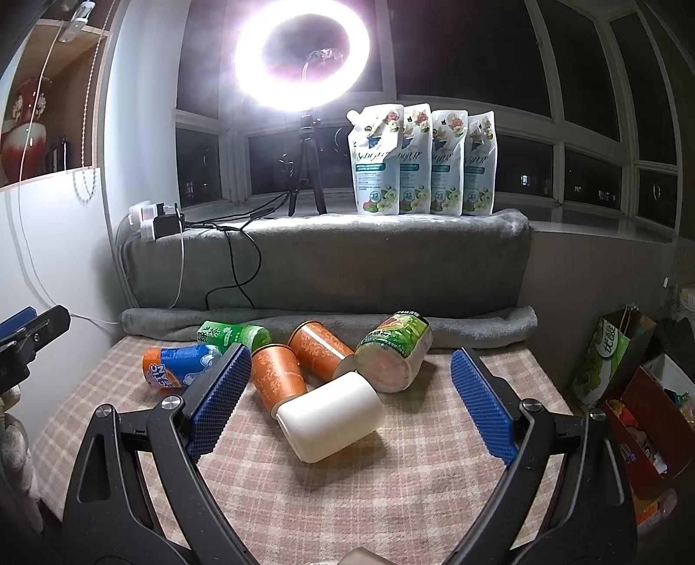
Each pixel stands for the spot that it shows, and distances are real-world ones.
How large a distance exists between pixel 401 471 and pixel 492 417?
8.16 inches

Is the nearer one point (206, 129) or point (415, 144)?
point (415, 144)

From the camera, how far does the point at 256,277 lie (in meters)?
0.435

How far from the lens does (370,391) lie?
24.9cm

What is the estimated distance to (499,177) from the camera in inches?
41.40

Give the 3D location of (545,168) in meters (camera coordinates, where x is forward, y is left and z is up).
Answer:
(1.002, -0.985, 0.532)

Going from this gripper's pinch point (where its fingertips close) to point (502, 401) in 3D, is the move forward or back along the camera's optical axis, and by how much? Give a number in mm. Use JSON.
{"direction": "back", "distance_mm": 58}

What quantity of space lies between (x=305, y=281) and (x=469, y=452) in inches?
13.48

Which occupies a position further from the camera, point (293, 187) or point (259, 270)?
point (293, 187)

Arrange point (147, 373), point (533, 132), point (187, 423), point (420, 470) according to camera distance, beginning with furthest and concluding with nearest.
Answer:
1. point (533, 132)
2. point (147, 373)
3. point (420, 470)
4. point (187, 423)

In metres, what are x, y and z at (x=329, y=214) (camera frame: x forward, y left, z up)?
(0.459, 0.035, 0.104)

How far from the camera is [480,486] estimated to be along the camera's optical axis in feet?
0.578

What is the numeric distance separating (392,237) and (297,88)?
337 mm

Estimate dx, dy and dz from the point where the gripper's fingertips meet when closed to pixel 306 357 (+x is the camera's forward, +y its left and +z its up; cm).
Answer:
(21.5, 5.8, -7.4)

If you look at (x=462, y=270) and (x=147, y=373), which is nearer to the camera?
(x=147, y=373)

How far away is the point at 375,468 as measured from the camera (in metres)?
0.221

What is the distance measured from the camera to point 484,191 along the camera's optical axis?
47.1 centimetres

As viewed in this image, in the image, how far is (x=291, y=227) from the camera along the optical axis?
1.349 ft

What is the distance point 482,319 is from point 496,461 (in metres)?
0.241

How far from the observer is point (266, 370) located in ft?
0.972

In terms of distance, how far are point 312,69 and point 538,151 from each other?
117.4cm

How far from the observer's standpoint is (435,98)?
3.010 feet

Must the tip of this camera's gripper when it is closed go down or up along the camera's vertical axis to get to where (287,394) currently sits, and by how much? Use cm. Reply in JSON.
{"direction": "down", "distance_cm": 9.5}

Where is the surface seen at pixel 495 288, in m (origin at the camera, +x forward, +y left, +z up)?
(0.414, -0.253, -0.024)

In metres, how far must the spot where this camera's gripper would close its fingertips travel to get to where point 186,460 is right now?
0.094

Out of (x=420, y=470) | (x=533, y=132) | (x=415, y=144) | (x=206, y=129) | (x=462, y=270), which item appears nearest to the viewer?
(x=420, y=470)

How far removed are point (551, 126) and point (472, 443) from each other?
142.5 centimetres
